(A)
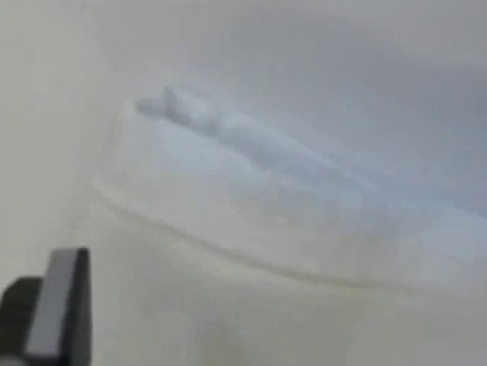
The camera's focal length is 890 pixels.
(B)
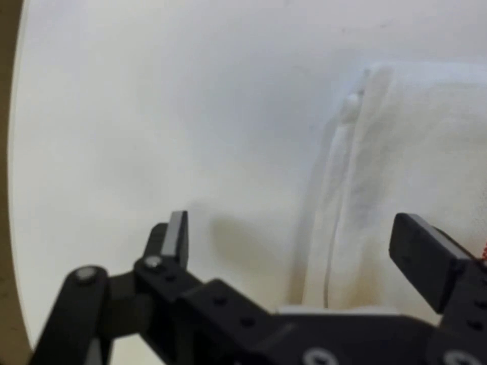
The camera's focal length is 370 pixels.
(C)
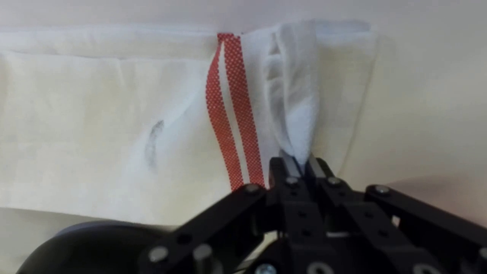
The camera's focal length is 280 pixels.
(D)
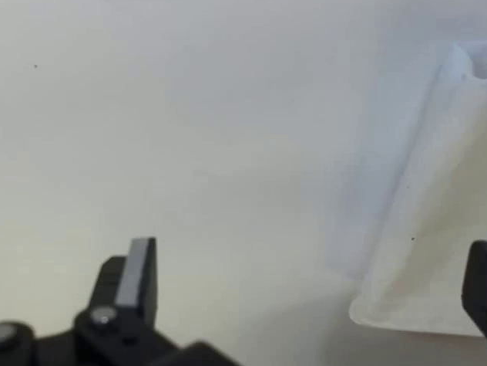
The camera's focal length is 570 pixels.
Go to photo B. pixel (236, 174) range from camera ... 6.8in.
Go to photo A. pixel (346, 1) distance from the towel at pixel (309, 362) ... 3.3in.
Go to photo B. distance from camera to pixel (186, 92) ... 6.3in.
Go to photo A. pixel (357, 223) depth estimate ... 7.6in.
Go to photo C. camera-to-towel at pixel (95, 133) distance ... 8.8in.
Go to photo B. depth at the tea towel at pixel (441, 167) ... 6.7in.
